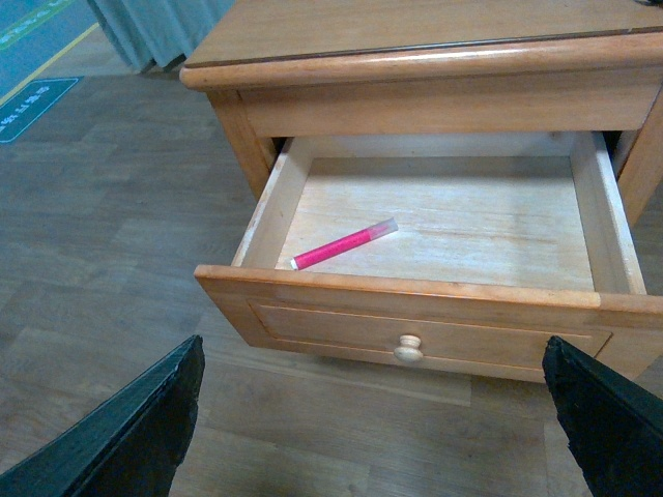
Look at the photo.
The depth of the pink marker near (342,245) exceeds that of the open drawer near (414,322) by 13.5 cm.
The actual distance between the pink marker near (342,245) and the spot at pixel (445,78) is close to 20.4 cm.
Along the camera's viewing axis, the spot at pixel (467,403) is 63.1 cm out.
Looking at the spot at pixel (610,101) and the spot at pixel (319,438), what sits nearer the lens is the spot at pixel (610,101).
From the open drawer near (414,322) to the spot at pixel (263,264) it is 18.5 cm.
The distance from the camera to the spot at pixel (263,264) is 44.9 cm.
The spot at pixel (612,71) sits 32.9 cm from the camera.
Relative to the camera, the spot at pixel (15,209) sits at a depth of 119.4 cm.
